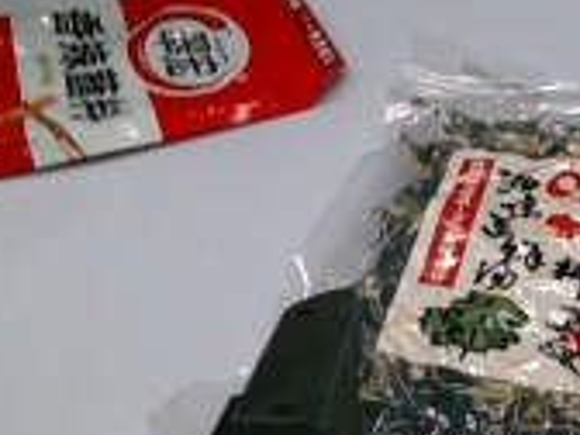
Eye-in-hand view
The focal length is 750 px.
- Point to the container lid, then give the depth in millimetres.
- container lid not visible
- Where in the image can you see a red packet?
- (115, 63)
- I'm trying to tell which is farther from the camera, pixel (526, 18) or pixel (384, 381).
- pixel (526, 18)
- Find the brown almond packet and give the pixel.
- not in this picture
